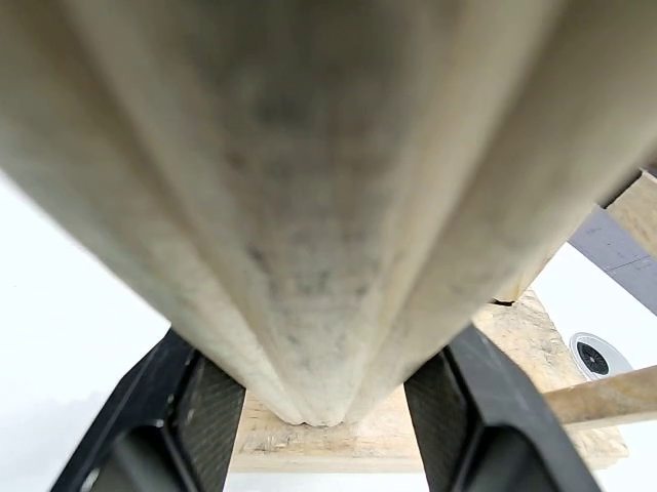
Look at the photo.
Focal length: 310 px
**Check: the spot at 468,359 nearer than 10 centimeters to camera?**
yes

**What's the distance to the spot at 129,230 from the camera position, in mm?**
about 45 millimeters

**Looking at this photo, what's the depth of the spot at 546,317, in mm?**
about 243 millimeters

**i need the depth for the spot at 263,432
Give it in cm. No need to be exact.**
about 11 centimeters

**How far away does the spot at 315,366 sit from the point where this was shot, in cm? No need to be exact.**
about 6 centimeters

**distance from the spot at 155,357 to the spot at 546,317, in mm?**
about 274 millimeters

